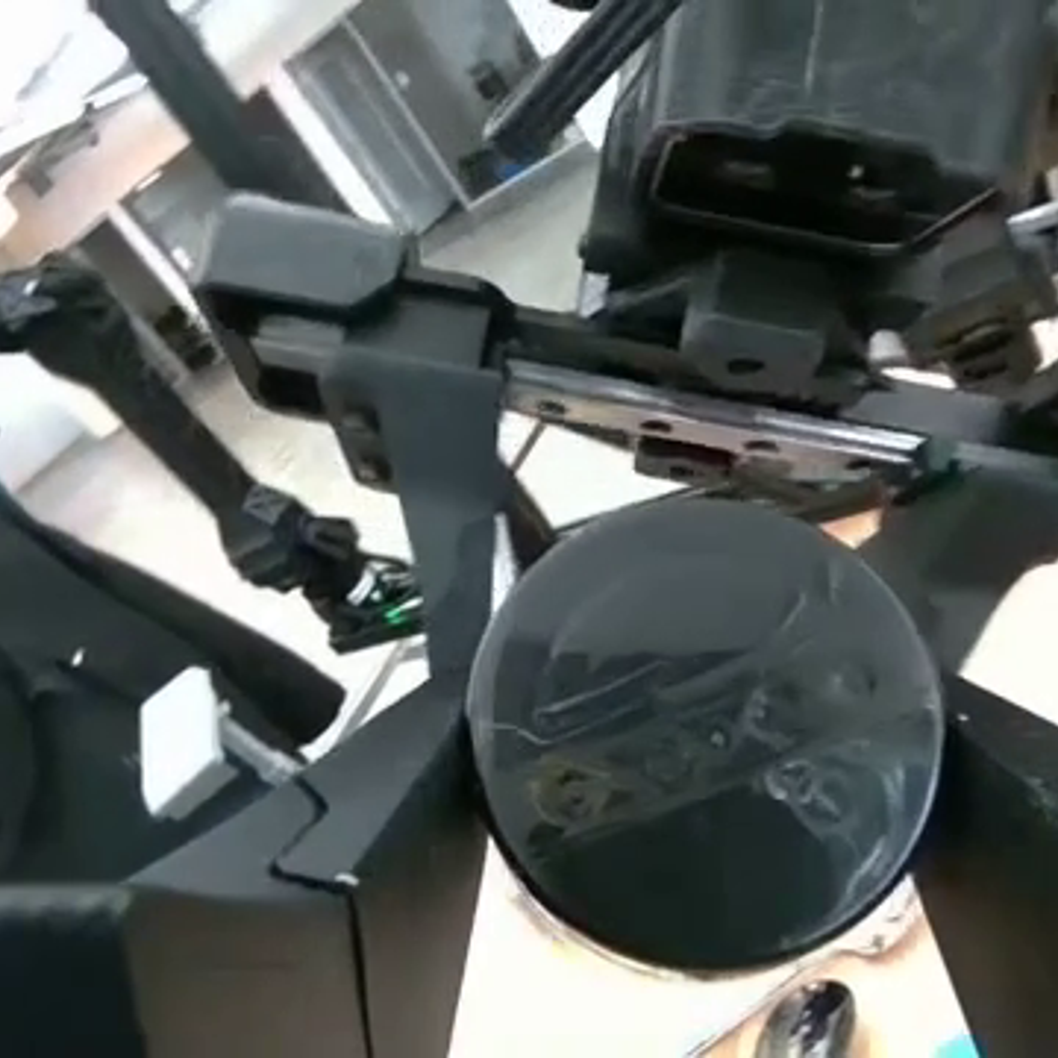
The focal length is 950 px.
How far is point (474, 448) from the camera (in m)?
0.16
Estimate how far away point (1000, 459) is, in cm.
16.7
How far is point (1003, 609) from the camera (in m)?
0.50
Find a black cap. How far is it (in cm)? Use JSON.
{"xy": [706, 739], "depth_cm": 8.6}
